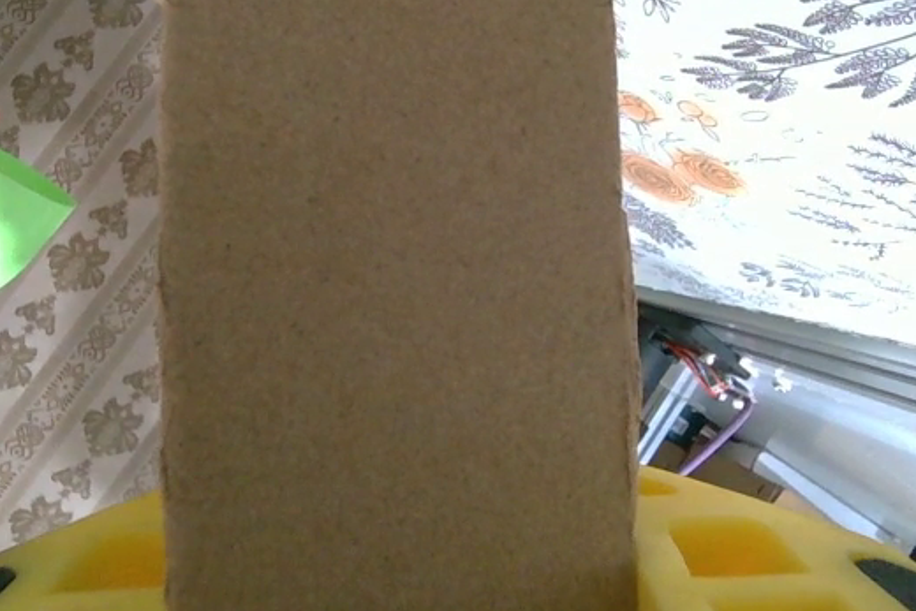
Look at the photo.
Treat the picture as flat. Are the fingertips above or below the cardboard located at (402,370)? Below.
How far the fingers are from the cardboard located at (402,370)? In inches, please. 1.6 in.
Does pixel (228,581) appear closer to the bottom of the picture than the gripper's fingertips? Yes.
